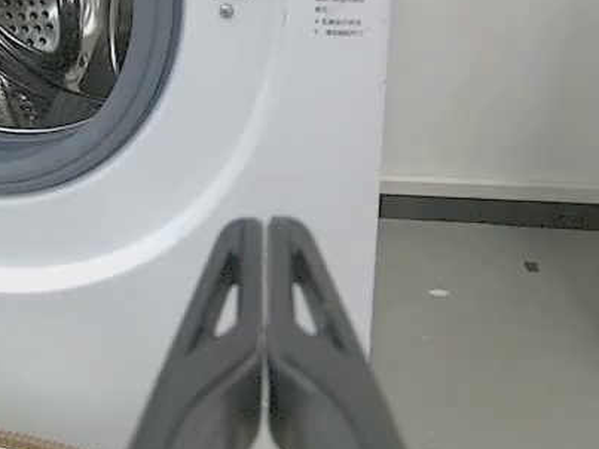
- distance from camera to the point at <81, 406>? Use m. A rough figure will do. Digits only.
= 0.64
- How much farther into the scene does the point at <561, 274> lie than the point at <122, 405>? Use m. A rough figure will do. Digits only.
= 0.36
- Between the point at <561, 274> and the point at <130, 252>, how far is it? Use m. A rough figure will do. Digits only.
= 0.65
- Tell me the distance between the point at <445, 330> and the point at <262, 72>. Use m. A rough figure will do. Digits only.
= 0.52
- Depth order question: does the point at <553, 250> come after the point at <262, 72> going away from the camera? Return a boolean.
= true
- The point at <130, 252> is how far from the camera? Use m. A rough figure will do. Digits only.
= 0.55
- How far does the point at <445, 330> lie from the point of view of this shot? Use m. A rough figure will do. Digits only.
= 0.90
